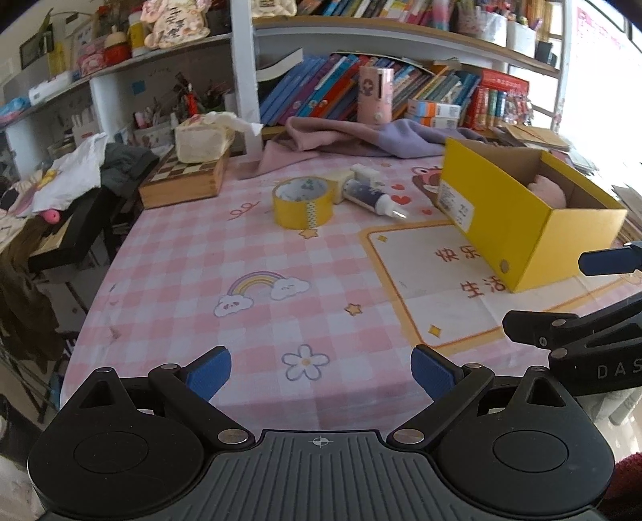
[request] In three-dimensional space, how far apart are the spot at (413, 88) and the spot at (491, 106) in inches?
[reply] Approx. 13.3 in
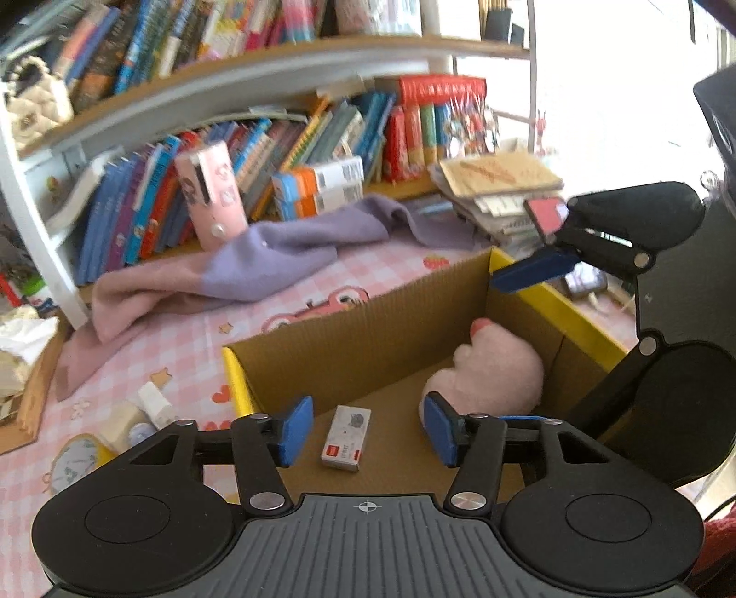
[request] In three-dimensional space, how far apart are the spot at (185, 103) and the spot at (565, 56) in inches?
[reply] Approx. 45.3 in
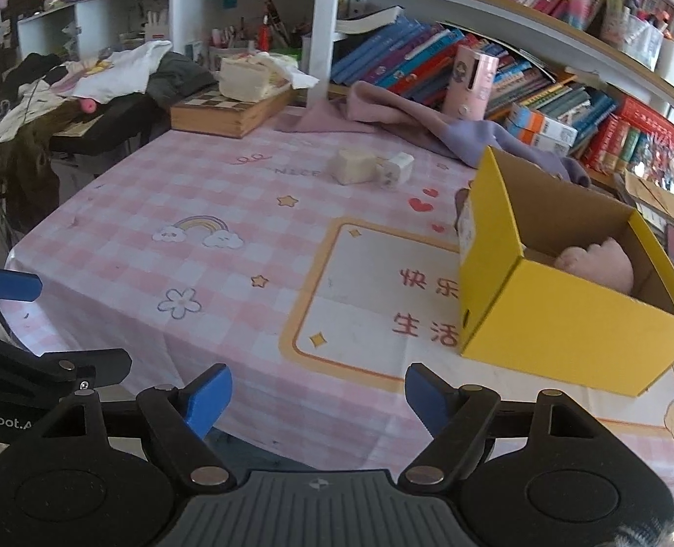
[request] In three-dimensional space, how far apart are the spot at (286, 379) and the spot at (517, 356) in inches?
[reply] Approx. 7.8 in
